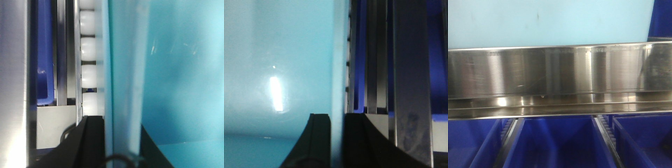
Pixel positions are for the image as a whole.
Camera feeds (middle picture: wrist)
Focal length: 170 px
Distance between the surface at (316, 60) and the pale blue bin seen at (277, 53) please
Around 0.050 meters.
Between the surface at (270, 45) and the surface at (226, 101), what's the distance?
Around 0.086 meters.
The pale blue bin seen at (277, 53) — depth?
Around 0.217 meters.
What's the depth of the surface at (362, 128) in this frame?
Around 0.093 meters.
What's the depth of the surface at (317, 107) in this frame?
Around 0.220 meters.
